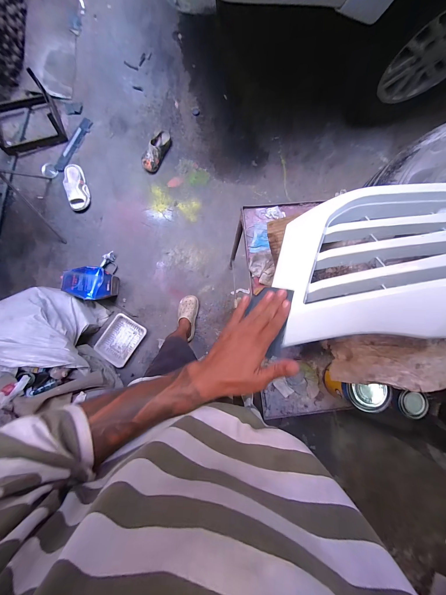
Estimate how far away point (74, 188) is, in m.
1.32
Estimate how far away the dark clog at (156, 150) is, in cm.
139.3
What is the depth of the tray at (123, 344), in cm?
131.7
